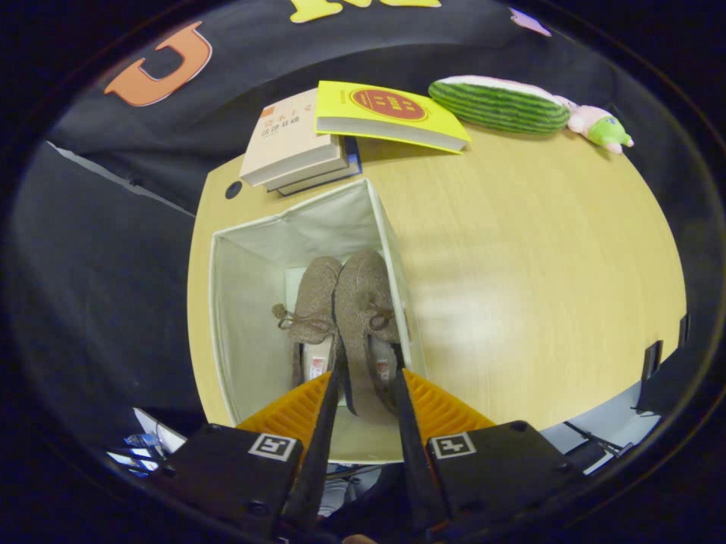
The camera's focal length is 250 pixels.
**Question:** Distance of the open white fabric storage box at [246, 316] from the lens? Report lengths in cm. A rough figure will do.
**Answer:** approximately 28 cm

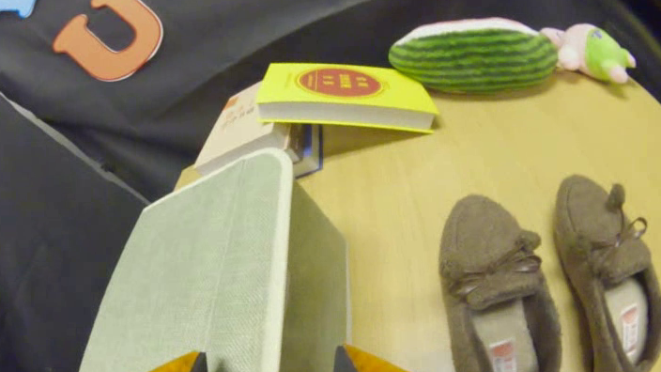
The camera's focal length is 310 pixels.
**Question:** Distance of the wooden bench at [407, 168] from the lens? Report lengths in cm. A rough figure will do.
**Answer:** approximately 43 cm

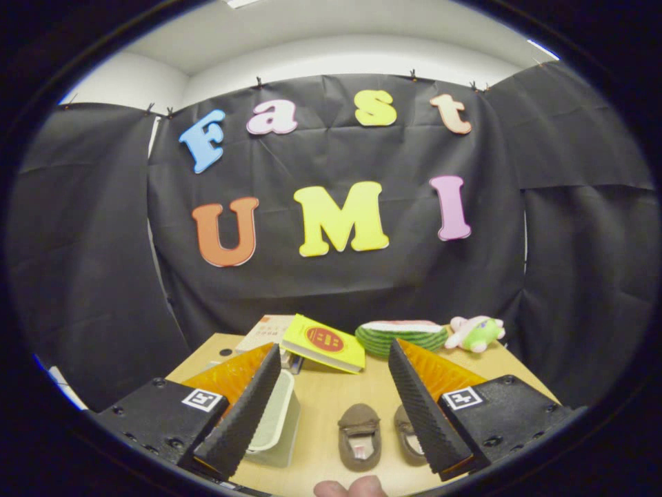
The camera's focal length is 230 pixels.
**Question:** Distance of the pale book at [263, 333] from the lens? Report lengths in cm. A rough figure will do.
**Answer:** approximately 70 cm

